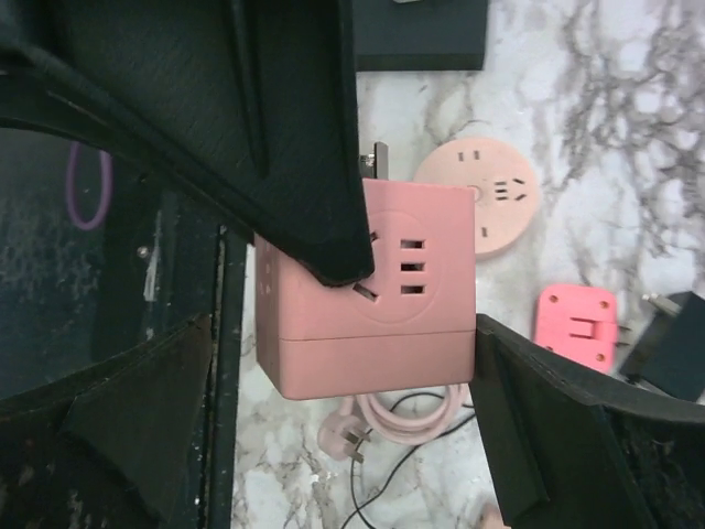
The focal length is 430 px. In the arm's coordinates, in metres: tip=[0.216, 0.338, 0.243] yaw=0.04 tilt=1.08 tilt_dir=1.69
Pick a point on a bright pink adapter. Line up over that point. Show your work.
Bright pink adapter: at (398, 330)
Where the gripper would land: (338, 324)
Gap right in the image ≈ 0.022 m
Gap up in the image ≈ -0.005 m
Image right, in the arm's axes = (cos(yaw), sin(yaw)) = (cos(0.04), sin(0.04)) = (0.999, 0.040)
Image up, in the arm's axes = (-sin(yaw), cos(yaw)) = (-0.040, 0.999)
Move = gap right · image right + gap up · image up = 0.022 · (0.999, 0.040) + (-0.005) · (-0.040, 0.999) = (0.022, -0.004) m
Goal = tip + move = (0.216, 0.338) + (0.022, -0.004) = (0.238, 0.334) m
Length of the move = √(0.022² + (-0.004)²) = 0.022 m
Lined up before the move (within 0.02 m)? 0.022 ≥ 0.02, so no
